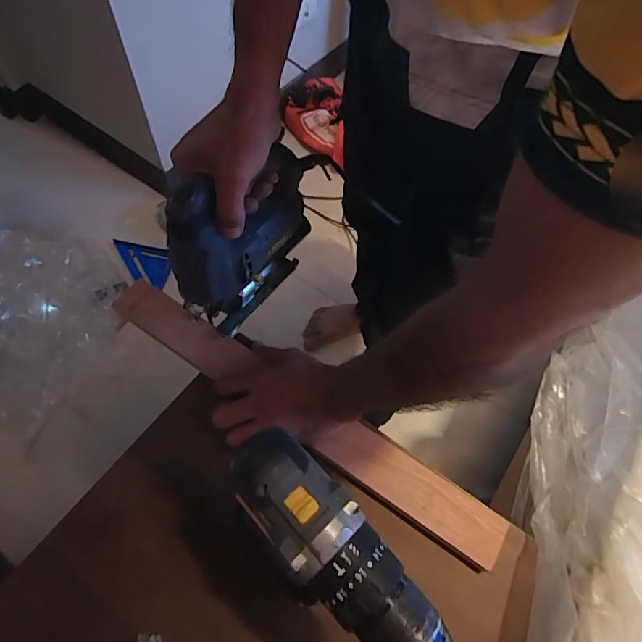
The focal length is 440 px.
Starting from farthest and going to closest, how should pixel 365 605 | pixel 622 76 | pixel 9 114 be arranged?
pixel 9 114
pixel 365 605
pixel 622 76

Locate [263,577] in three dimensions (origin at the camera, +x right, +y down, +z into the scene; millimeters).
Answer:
(-57, 253, 430)

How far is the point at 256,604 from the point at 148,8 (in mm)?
1030

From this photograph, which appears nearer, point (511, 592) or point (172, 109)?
point (511, 592)

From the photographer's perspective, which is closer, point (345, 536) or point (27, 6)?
point (345, 536)

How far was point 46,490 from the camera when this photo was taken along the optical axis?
34.95 inches

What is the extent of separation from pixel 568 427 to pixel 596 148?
444mm

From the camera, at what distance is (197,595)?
1.354ft

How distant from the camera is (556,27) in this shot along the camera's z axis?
20.4 cm

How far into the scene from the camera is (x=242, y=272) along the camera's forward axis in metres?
0.47

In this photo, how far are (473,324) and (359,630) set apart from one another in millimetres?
177

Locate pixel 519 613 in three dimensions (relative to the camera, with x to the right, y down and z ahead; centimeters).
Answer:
(18.6, 27.3, 40.7)

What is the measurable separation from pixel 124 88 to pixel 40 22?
0.26m

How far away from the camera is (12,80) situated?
1.33 metres

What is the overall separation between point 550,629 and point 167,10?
1.12 m

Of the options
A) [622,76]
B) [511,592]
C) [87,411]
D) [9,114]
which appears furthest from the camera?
[9,114]

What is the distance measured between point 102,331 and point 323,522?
947 mm

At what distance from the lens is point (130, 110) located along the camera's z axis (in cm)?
148.3

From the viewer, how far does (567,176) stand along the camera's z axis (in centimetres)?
15.8

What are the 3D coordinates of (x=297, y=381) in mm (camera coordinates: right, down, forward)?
(-24, 61, 439)

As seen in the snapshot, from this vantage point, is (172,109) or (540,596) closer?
(540,596)

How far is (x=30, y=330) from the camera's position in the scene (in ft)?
3.38

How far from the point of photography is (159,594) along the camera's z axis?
40.6 centimetres
